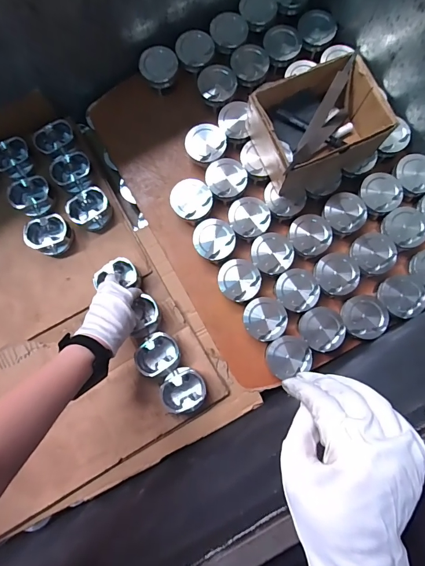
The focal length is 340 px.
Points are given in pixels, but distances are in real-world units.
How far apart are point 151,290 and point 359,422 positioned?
1.566 feet

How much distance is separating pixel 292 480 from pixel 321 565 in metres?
0.053

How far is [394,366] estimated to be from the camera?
42.8cm

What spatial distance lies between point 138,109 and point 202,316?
44.4 cm

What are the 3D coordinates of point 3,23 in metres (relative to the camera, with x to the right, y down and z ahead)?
(-0.301, -0.374, 0.496)

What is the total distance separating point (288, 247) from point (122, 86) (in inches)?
18.72

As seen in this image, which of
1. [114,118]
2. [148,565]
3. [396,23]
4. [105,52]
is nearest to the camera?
[148,565]

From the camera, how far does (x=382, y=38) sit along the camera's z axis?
0.587 meters

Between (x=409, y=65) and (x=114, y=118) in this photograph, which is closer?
(x=409, y=65)

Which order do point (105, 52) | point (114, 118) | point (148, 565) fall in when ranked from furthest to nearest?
point (114, 118), point (105, 52), point (148, 565)

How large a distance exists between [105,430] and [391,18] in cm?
83.6

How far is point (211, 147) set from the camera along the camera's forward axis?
2.104ft

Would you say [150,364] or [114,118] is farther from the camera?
[114,118]

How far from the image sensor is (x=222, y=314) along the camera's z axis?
2.092 ft

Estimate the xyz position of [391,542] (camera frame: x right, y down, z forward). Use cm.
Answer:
(11.6, 16.9, 22.4)

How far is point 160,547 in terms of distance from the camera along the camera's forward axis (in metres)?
0.320

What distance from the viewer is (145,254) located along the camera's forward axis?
0.665 meters

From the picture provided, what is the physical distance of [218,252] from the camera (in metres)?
0.615

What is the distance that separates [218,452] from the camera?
49.2 cm

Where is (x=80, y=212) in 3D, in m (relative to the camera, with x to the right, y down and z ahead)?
(-0.252, -0.135, 0.659)

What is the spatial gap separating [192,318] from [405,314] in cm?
36.9

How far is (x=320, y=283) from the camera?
60.5cm

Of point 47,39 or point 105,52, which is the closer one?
point 47,39
